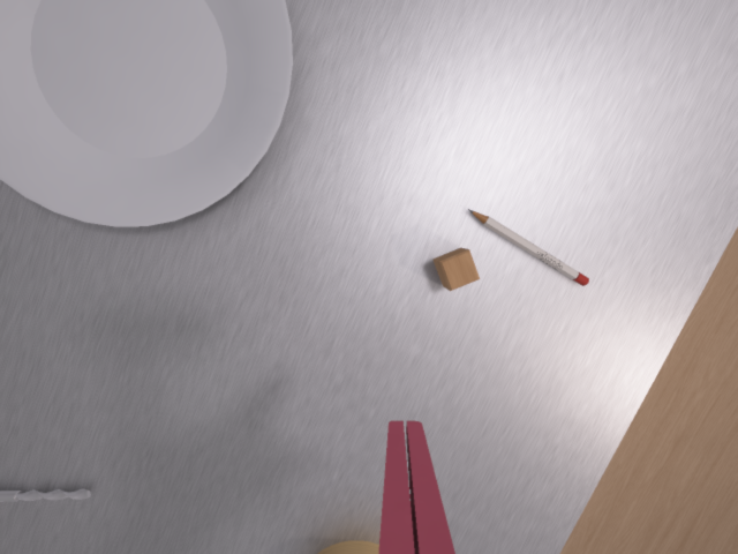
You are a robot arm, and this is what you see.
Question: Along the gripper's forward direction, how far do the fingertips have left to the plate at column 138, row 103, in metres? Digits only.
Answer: 0.179

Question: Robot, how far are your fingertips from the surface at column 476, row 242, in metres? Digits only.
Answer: 0.179

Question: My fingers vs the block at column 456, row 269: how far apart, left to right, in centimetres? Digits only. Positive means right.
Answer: 4.4

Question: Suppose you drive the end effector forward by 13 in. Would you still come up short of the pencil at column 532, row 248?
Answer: nope

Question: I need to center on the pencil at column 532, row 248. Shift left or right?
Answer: right

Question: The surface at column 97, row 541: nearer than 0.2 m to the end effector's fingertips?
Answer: nope

